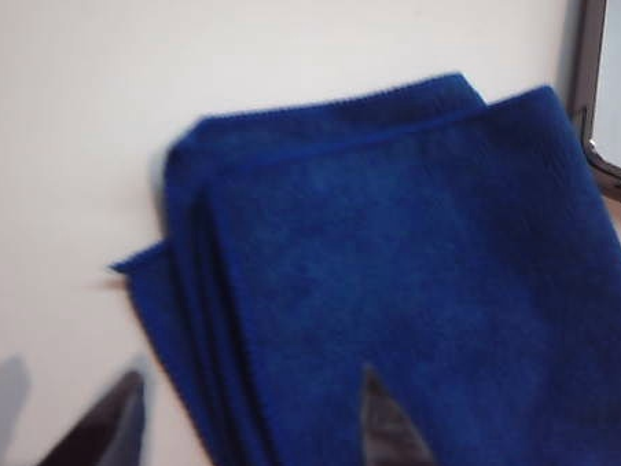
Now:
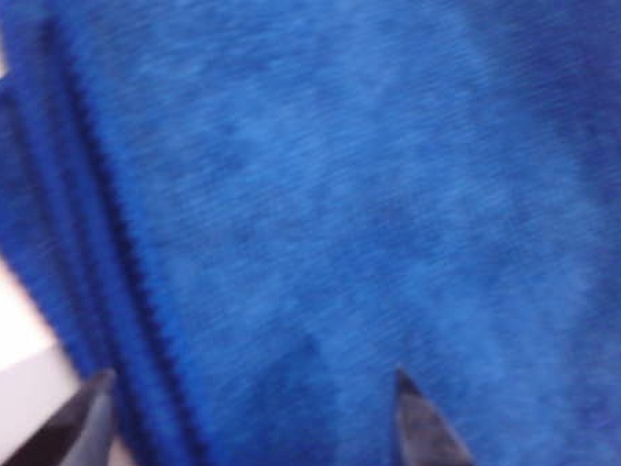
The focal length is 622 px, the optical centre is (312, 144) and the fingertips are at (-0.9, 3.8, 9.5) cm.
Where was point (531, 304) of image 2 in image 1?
[500, 393]
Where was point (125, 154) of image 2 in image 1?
[242, 286]
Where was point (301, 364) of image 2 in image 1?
[345, 427]
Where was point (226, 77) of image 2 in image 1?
[301, 238]
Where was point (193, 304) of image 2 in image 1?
[278, 383]
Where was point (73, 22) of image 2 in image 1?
[215, 207]
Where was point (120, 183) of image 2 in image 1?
[239, 304]
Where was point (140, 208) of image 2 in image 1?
[249, 320]
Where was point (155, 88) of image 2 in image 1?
[262, 246]
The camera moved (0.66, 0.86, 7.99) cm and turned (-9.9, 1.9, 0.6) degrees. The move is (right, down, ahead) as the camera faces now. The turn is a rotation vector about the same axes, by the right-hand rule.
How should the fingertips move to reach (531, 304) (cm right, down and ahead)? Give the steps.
Same point in image 1: (500, 393)
Lens distortion: small
With the camera's turn undone = (500, 393) rotated by (9.9, -1.9, -0.6) degrees = (471, 272)
Parallax in x = 471 − 531 = -60 px
Pixels from centre = 471 − 312 = 159 px
Depth = (focal length × move right − pixels from centre × move ahead) / parallax = (622 × 0.66 − 159 × 7.99) / (-60) = (410.52 − 1270.41) / (-60) = -859.89 / (-60) = 14.3 cm
Right of the camera = (x − centre x) × depth / focal length = (531 − 312) × 14.3 / 622 = 5.0 cm
Down from the camera = (y − centre y) × depth / focal length = (304 − 144) × 14.3 / 622 = 3.7 cm
Offset = (right, down, depth) − fingertips = (5.0, 3.7, 14.3) − (-0.9, 3.8, 9.5) = (5.9, -0.1, 4.8) cm
Between the fingers? no
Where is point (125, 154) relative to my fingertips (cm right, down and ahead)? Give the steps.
Same point in image 1: (242, 286)
Lens distortion: small
With the camera's turn undone = (242, 286) rotated by (9.9, -1.9, -0.6) degrees = (224, 177)
Parallax in x = 224 − 125 = 99 px
Pixels from centre = 224 − 312 = -88 px
Depth = (focal length × move right − pixels from centre × move ahead) / parallax = (622 × 0.66 − (-88) × 7.99) / 99 = (410.52 − (-703.12)) / 99 = 1113.64 / 99 = 11.2 cm
Right of the camera = (x − centre x) × depth / focal length = (125 − 312) × 11.2 / 622 = -3.4 cm
Down from the camera = (y − centre y) × depth / focal length = (154 − 144) × 11.2 / 622 = 0.2 cm
Offset = (right, down, depth) − fingertips = (-3.4, 0.2, 11.2) − (-0.9, 3.8, 9.5) = (-2.5, -3.6, 1.7) cm
Between the fingers? no
